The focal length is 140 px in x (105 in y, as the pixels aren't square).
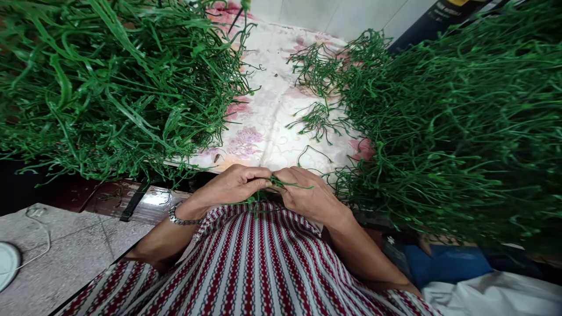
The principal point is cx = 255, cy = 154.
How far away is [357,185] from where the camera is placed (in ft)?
0.861

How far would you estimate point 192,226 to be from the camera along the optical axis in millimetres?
215

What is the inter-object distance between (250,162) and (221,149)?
7.1 centimetres

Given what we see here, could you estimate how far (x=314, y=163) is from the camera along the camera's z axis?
29.2 centimetres

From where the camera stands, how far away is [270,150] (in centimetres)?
28.9

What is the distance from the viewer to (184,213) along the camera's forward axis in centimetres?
19.4

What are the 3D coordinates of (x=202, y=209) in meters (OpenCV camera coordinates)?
(-0.077, 0.105, 0.201)

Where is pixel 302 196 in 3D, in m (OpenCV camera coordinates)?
(0.062, 0.072, 0.181)

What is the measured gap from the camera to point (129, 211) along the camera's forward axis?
49.7cm

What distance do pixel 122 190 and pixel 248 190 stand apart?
0.612 meters

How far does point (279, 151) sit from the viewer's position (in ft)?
0.971

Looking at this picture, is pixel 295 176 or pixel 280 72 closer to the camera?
pixel 295 176

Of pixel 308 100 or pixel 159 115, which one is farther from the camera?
pixel 308 100

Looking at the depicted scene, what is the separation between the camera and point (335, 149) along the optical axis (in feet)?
1.002

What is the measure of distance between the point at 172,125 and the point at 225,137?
124 mm

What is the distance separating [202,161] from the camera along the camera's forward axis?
0.277 metres

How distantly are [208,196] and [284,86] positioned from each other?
37.8 cm

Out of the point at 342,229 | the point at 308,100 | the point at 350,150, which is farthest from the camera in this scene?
the point at 308,100

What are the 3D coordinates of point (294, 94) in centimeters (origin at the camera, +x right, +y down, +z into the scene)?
(9.8, -20.3, 34.9)

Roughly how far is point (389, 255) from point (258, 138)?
3.065 ft

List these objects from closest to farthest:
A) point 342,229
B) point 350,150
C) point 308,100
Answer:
point 342,229
point 350,150
point 308,100

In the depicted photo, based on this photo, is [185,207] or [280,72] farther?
[280,72]

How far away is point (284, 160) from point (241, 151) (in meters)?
0.094
